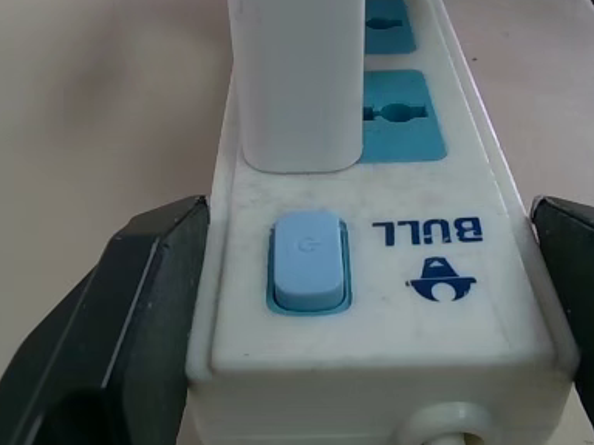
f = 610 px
Edge to edge, how wide is the blue switch?

12mm

From the blue switch at (308, 249), how far is the power strip at (446, 339)?

25mm

